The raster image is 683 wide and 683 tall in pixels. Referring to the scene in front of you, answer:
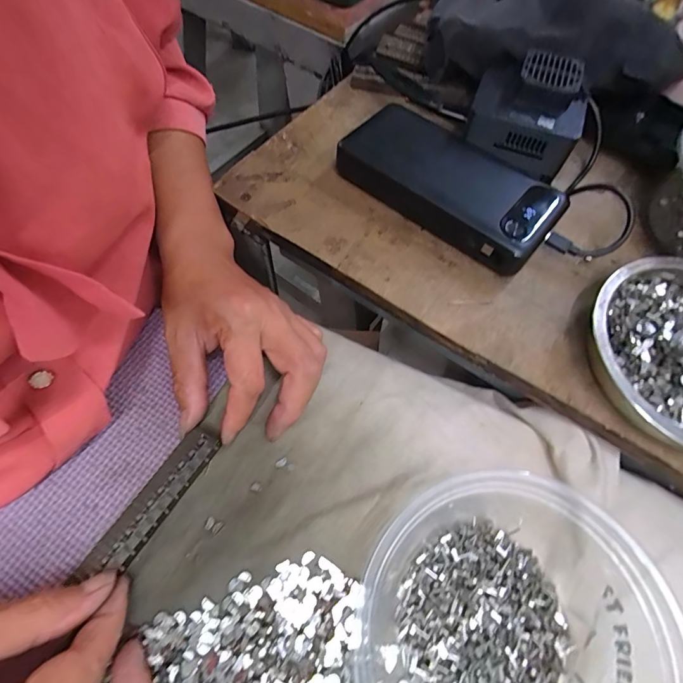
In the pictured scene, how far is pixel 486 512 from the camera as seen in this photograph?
0.227 metres

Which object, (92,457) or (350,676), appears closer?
(350,676)

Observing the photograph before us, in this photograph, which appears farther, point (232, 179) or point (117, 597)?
point (232, 179)

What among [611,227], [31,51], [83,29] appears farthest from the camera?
[611,227]

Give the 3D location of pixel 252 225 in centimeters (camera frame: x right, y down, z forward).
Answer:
(-6.6, -8.5, 29.7)

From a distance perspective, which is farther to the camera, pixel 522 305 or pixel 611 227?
pixel 611 227

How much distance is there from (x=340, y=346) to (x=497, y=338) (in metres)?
0.102

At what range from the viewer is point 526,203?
0.269 meters

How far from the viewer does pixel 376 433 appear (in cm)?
24.8

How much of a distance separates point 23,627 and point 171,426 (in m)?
0.107

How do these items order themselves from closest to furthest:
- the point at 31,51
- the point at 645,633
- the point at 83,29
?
the point at 31,51
the point at 83,29
the point at 645,633

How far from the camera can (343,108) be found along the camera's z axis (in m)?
0.349

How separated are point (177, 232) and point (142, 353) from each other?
0.270 feet

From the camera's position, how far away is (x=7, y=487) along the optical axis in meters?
0.215

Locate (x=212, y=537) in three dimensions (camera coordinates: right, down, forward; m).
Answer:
(-0.070, 0.106, 0.217)

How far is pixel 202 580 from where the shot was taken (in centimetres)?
20.9

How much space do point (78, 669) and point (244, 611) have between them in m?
0.070

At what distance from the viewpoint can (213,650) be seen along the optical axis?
0.193 meters

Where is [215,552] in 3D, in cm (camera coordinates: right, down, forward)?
(-6.8, 11.3, 21.5)

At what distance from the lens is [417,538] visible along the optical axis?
221 mm

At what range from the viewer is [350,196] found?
301 mm

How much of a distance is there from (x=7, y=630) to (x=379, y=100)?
41.6cm

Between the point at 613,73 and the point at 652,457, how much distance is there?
0.944 ft
